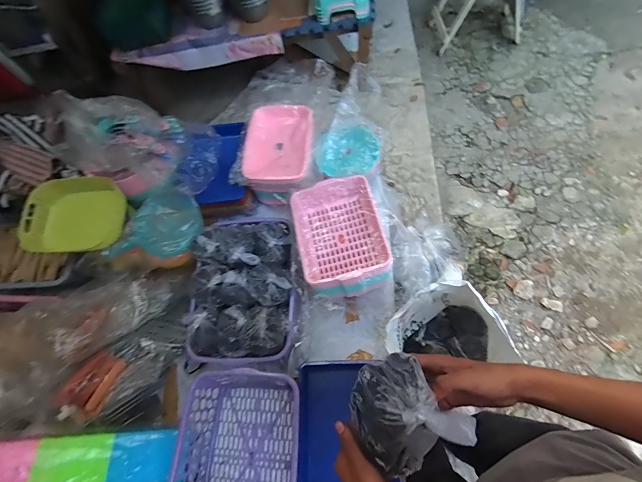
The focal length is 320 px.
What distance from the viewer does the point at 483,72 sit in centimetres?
178.0

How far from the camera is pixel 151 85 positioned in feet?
5.76

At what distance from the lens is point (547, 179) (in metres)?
1.54

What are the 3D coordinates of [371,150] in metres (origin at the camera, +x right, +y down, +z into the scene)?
(0.172, -0.311, 1.093)

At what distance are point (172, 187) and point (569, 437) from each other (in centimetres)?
109.0

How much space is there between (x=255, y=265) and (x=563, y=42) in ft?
7.19

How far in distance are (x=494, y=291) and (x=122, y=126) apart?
1528mm

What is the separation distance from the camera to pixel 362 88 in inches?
44.96

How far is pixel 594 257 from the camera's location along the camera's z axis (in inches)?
55.12

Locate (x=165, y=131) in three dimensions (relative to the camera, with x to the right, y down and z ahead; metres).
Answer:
(-0.472, -0.331, 0.962)

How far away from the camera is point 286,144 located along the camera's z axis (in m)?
1.10

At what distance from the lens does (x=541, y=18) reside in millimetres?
1913

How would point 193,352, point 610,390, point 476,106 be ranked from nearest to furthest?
point 610,390 → point 193,352 → point 476,106

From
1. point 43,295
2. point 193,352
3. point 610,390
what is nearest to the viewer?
point 610,390

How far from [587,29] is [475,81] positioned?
2.509ft

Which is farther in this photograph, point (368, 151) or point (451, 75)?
point (451, 75)

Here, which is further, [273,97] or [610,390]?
[273,97]

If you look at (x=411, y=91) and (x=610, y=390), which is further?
(x=411, y=91)

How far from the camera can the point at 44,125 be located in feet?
3.90

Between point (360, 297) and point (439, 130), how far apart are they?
1196 mm

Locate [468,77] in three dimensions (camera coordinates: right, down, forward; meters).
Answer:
(0.835, -0.925, 1.796)

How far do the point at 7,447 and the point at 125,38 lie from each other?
1753 mm

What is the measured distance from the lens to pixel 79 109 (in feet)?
2.83
